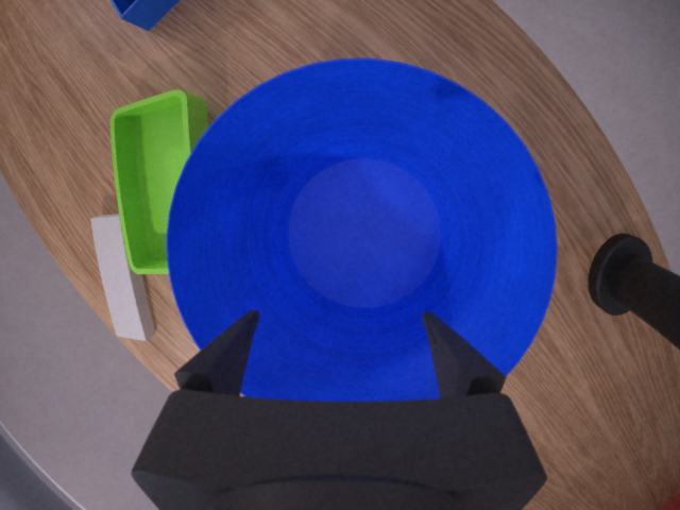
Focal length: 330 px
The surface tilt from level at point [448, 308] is 61°.
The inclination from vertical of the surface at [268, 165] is 28°.
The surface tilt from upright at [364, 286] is 90°.
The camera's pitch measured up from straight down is 17°.
